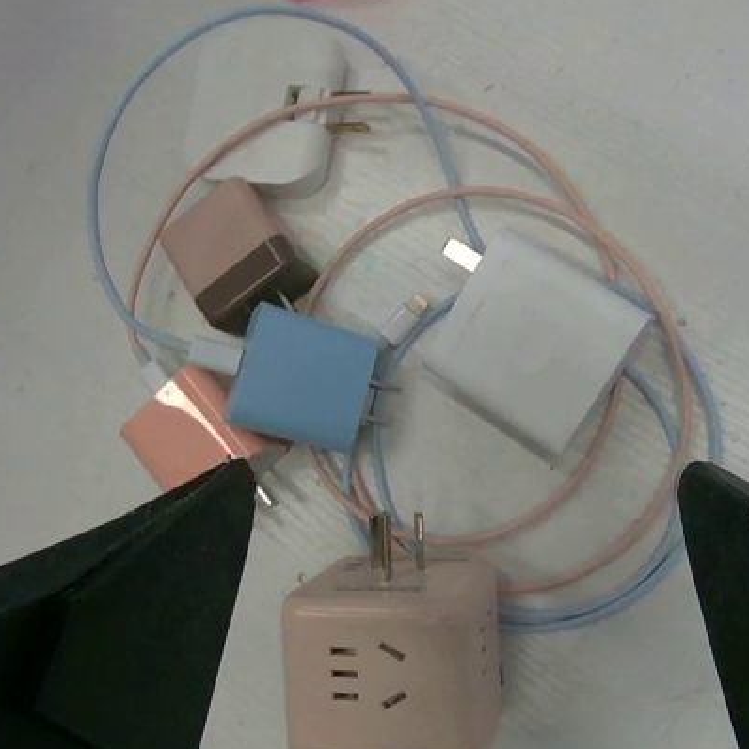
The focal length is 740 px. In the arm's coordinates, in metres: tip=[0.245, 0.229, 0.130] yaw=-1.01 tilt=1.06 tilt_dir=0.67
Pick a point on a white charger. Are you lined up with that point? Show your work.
White charger: pixel (531, 341)
Where the gripper would land if lowered straight down: (531, 498)
Gap right in the picture ~ 0.005 m
Gap up in the picture ~ 0.048 m
Picture right, in the arm's axes = (cos(yaw), sin(yaw)) = (cos(-1.01), sin(-1.01)) = (0.532, -0.847)
Picture up, in the arm's axes = (-sin(yaw), cos(yaw)) = (0.847, 0.532)
Move = gap right * picture right + gap up * picture up = 0.005 * (0.532, -0.847) + 0.048 * (0.847, 0.532) = (0.043, 0.021) m
Goal = tip + move = (0.245, 0.229) + (0.043, 0.021) = (0.288, 0.250) m
Distance to move = sqrt(0.043**2 + 0.021**2) = 0.048 m
Lined up (within 0.02 m)? 0.048 >= 0.02, so no
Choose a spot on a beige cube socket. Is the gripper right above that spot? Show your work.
Beige cube socket: pixel (392, 674)
Where the gripper would land if lowered straight down: (531, 498)
Gap right in the picture ~ -0.031 m
Gap up in the picture ~ -0.049 m
Picture right, in the arm's axes = (cos(yaw), sin(yaw)) = (cos(-1.01), sin(-1.01)) = (0.532, -0.847)
Picture up, in the arm's axes = (-sin(yaw), cos(yaw)) = (0.847, 0.532)
Move = gap right * picture right + gap up * picture up = -0.031 * (0.532, -0.847) + (-0.049) * (0.847, 0.532) = (-0.058, 0.000) m
Goal = tip + move = (0.245, 0.229) + (-0.058, 0.000) = (0.187, 0.229) m
Distance to move = sqrt((-0.058)**2 + 0.000**2) = 0.058 m
Lined up (within 0.02 m)? 0.058 >= 0.02, so no
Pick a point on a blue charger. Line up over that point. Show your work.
Blue charger: pixel (302, 381)
Where the gripper would land if lowered straight down: (531, 498)
Gap right in the picture ~ -0.070 m
Gap up in the picture ~ 0.037 m
Picture right, in the arm's axes = (cos(yaw), sin(yaw)) = (cos(-1.01), sin(-1.01)) = (0.532, -0.847)
Picture up, in the arm's axes = (-sin(yaw), cos(yaw)) = (0.847, 0.532)
Move = gap right * picture right + gap up * picture up = -0.070 * (0.532, -0.847) + 0.037 * (0.847, 0.532) = (-0.006, 0.079) m
Goal = tip + move = (0.245, 0.229) + (-0.006, 0.079) = (0.239, 0.308) m
Distance to move = sqrt((-0.006)**2 + 0.079**2) = 0.079 m
Lined up to begin with (within 0.02 m)? 0.079 >= 0.02, so no
